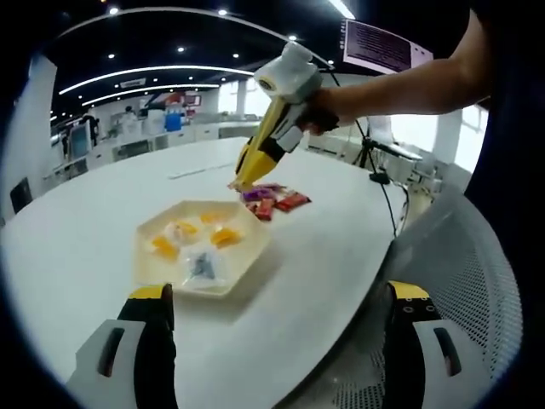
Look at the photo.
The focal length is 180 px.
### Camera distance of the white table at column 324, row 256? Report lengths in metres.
0.27

